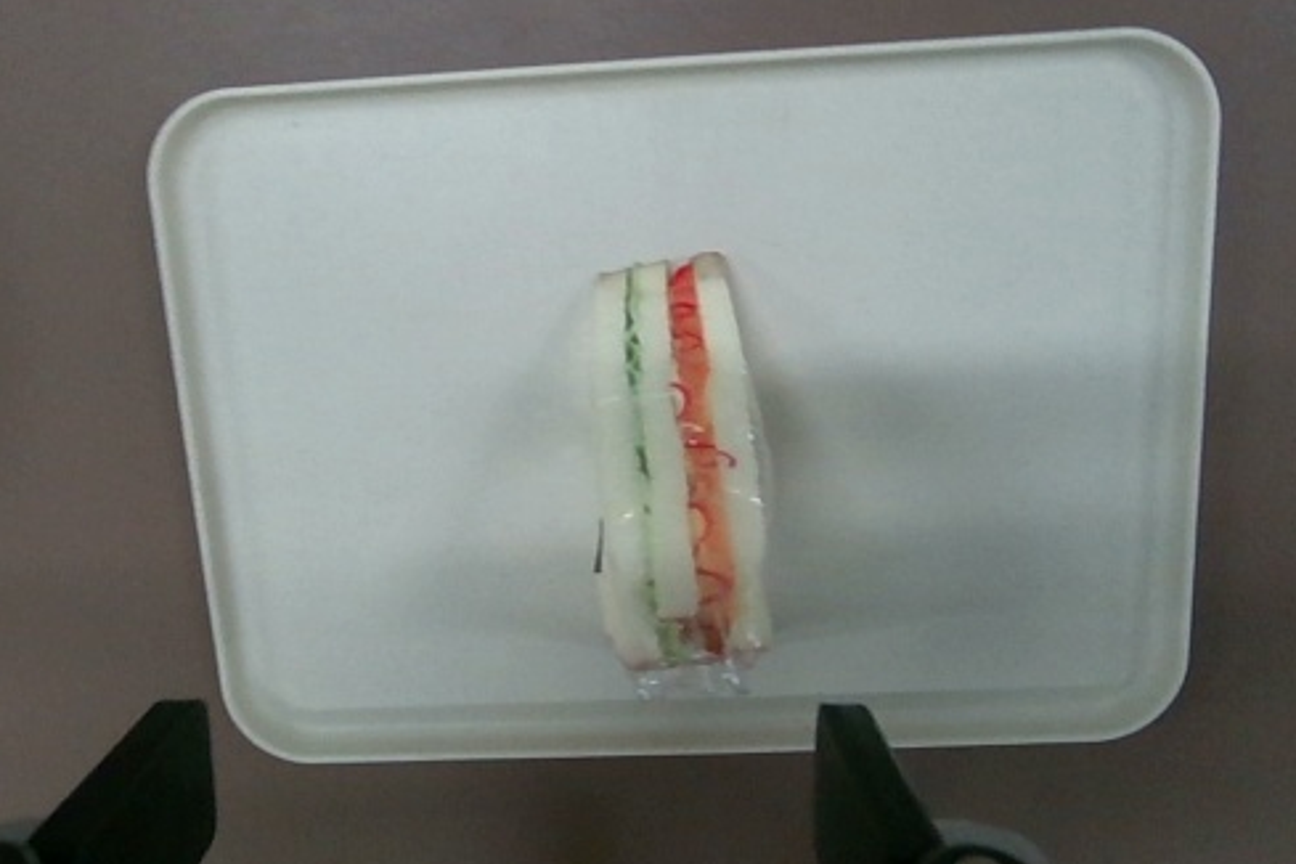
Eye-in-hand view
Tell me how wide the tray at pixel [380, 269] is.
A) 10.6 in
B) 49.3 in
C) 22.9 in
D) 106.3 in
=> A
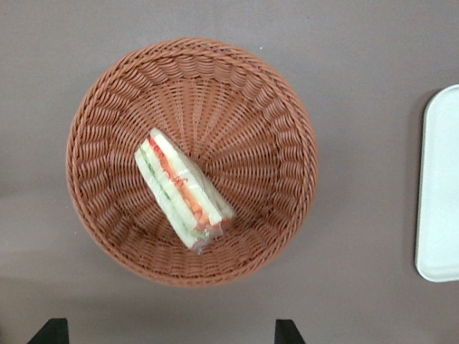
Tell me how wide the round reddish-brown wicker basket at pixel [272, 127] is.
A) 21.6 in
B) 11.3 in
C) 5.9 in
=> B
